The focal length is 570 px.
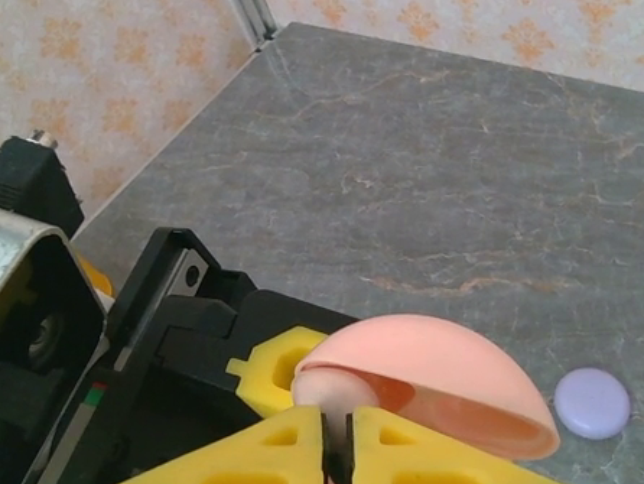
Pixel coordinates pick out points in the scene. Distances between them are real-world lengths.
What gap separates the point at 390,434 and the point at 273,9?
0.85m

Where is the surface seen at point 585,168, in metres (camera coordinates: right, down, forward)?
(0.249, -0.070, 0.522)

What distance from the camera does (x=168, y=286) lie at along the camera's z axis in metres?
0.15

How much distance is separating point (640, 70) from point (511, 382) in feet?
1.83

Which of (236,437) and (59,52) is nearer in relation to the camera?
(236,437)

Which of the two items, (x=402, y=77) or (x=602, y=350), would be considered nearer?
(x=602, y=350)

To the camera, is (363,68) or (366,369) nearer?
(366,369)

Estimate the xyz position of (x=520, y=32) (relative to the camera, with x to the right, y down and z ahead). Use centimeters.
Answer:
(21.5, -22.6, 59.4)

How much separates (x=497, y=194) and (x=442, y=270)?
0.10 m

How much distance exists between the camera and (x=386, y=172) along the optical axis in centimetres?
59.8

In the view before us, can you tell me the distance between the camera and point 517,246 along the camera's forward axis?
497 mm

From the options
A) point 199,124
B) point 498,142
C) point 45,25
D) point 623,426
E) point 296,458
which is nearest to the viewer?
point 296,458

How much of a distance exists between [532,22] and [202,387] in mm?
574

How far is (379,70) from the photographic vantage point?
70.2 cm

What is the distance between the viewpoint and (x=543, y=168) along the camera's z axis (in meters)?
0.54

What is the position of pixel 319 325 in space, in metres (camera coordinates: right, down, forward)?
(0.000, 0.019, 0.132)

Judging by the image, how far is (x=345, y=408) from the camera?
96mm

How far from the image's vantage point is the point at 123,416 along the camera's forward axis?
12.4 centimetres

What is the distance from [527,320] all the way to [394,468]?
41.8 centimetres

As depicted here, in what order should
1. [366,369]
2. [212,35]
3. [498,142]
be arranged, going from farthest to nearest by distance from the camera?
[212,35] → [498,142] → [366,369]

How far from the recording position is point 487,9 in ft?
1.96

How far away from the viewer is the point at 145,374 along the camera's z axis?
12.9 centimetres

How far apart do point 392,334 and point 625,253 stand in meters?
0.44
